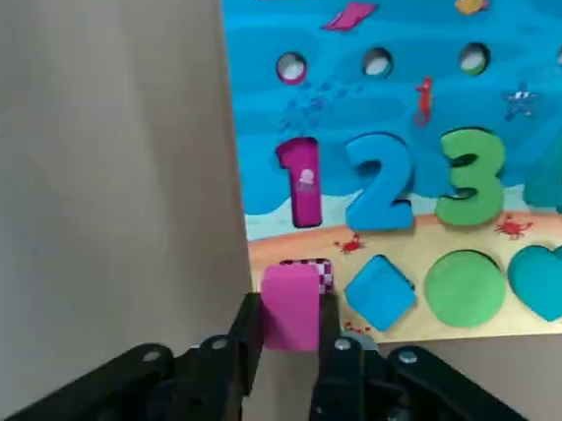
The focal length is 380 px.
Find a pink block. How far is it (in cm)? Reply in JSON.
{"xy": [289, 292], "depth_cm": 14.2}
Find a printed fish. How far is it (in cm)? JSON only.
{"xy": [473, 2], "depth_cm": 15.0}
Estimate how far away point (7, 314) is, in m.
0.185
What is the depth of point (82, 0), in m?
0.150
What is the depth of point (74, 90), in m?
0.159
